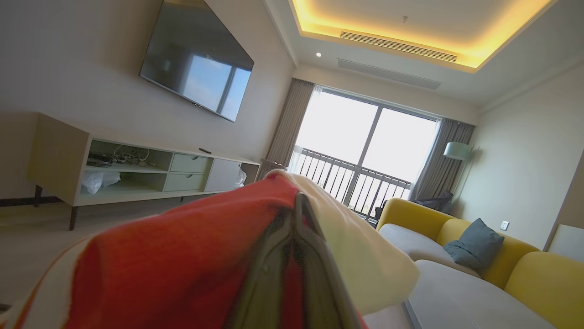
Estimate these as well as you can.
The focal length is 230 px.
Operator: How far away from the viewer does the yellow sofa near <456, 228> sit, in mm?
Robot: 2097 mm
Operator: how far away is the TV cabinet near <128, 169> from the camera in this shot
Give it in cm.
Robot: 123 cm
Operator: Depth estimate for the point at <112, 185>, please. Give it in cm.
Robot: 133 cm
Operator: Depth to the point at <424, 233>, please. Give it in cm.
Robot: 237 cm
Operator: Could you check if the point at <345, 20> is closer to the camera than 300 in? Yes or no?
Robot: yes
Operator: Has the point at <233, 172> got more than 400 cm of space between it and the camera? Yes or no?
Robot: no
